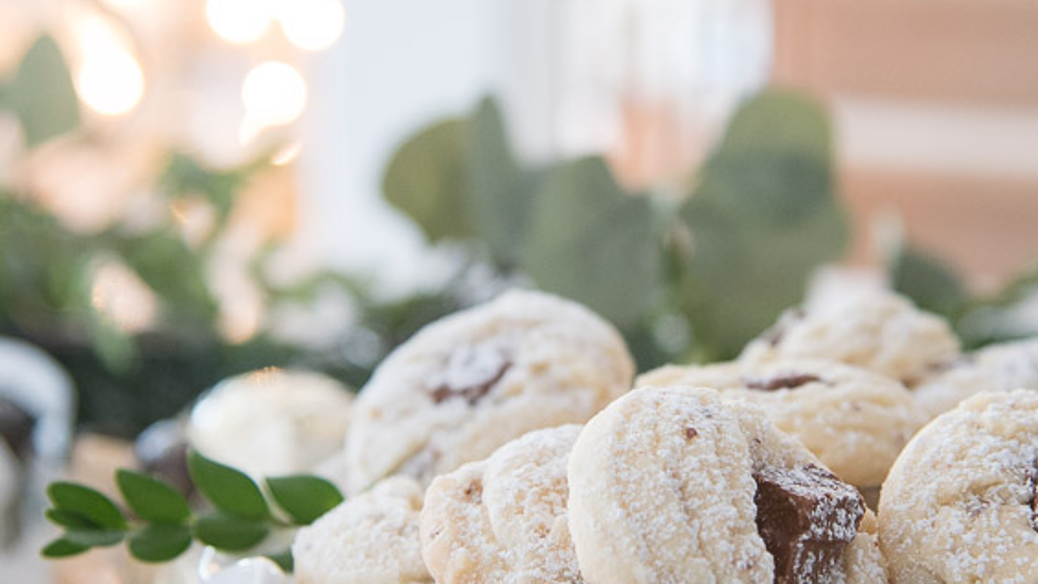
Determine whether the small green leaf at 757,221 is narrower than 11 centimeters.
yes
How much is the distance from the shortbread cookie at 728,544 to the boxwood sprig at 186,516?
13.7 centimeters
how wide the boxwood sprig at 186,516 is?
2.0 centimeters
Estimate the actual length of the small green leaf at 757,221.
7.5 centimeters
Estimate how far the small green leaf at 757,221 lies from the chocolate chunk in cookie at 805,522 in the physical scene.
25.4 centimeters
